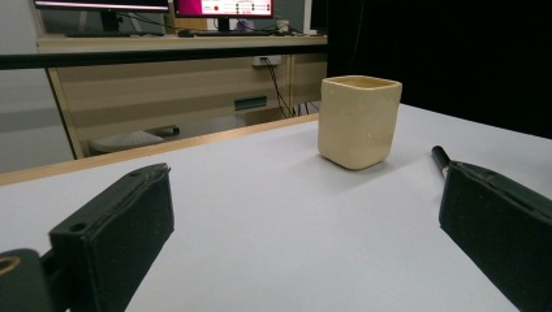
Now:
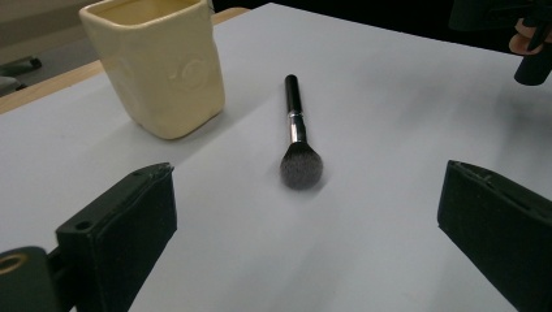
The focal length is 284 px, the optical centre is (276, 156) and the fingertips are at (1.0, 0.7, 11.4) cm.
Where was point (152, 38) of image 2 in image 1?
[375, 97]
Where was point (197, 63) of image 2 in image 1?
[387, 119]
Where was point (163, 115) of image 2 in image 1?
[356, 149]
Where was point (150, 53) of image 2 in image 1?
[369, 106]
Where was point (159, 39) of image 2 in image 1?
[376, 99]
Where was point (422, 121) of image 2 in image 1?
out of view
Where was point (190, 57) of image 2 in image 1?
[385, 115]
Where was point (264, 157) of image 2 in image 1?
[427, 193]
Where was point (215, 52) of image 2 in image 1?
[396, 118]
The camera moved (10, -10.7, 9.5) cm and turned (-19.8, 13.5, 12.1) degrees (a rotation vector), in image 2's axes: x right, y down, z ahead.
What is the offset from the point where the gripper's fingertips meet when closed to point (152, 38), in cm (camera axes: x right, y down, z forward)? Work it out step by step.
Match in image 1: (375, 97)
Lens distortion: small
Corrected for the turn = (375, 97) rotated by (19.8, -13.5, -12.1) degrees = (287, -27)
Shift in x = 287 - 152 = 135 px
Pixels from centre = 287 - 276 = 11 px
Depth = (focal length * move right - pixels from centre * move ahead) / shift = (284 * 10 - 11 * 9.5) / 135 = (2840 - 104.5) / 135 = 2735.5 / 135 = 20.3 cm
Right of the camera = (x - centre x) * depth / focal length = (152 - 276) * 20.3 / 284 = -8.9 cm
Down from the camera = (y - centre y) * depth / focal length = (38 - 156) * 20.3 / 284 = -8.4 cm
Offset = (right, down, depth) - fingertips = (-8.9, -8.4, 20.3) - (1.0, 0.7, 11.4) = (-9.9, -9.1, 8.9) cm
Would closing now pinch that exact spot? no
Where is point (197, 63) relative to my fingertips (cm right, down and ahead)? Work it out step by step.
Match in image 1: (387, 119)
Lens distortion: small
Corrected for the turn = (387, 119) rotated by (19.8, -13.5, -12.1) degrees = (302, -2)
Shift in x = 302 - 197 = 105 px
Pixels from centre = 302 - 276 = 26 px
Depth = (focal length * move right - pixels from centre * move ahead) / shift = (284 * 10 - 26 * 9.5) / 105 = (2840 - 247) / 105 = 2593 / 105 = 24.7 cm
Right of the camera = (x - centre x) * depth / focal length = (197 - 276) * 24.7 / 284 = -6.9 cm
Down from the camera = (y - centre y) * depth / focal length = (63 - 156) * 24.7 / 284 = -8.1 cm
Offset = (right, down, depth) - fingertips = (-6.9, -8.1, 24.7) - (1.0, 0.7, 11.4) = (-7.9, -8.8, 13.3) cm
Would closing now pinch that exact spot? no
